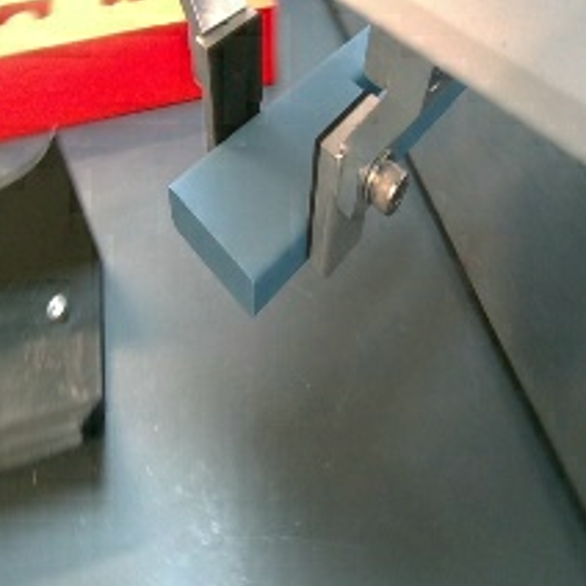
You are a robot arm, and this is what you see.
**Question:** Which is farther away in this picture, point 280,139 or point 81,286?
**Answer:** Point 81,286.

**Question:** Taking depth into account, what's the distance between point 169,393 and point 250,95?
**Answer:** 4.9 inches.

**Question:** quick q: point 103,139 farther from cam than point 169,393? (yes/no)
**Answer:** Yes.

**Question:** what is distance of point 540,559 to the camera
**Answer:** 7.6 inches.

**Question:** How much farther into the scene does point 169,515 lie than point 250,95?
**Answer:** 1.7 inches.

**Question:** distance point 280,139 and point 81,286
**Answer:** 6.0 inches.

